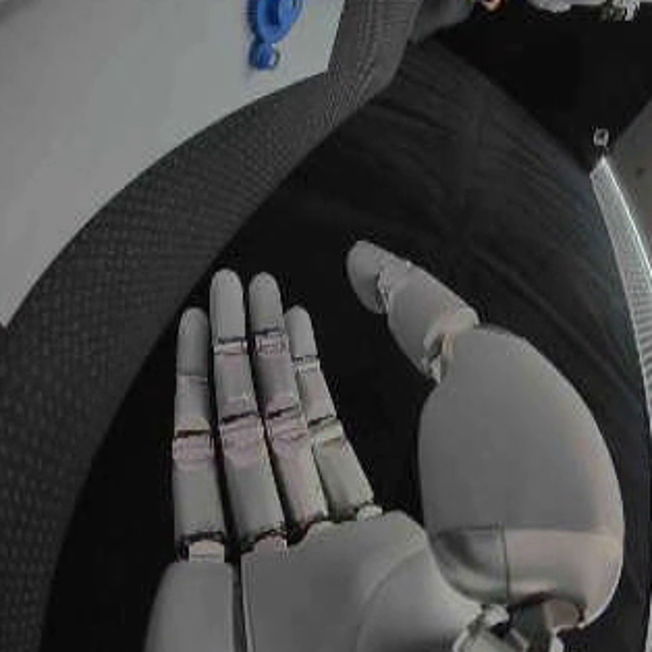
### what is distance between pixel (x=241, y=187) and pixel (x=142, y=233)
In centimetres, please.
13.2 centimetres

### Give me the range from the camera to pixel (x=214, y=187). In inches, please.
10.0 inches

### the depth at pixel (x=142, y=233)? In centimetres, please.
19.1 centimetres

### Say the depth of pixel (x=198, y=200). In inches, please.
9.4 inches

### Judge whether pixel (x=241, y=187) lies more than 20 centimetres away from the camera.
Yes

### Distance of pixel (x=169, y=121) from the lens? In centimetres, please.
16.1 centimetres

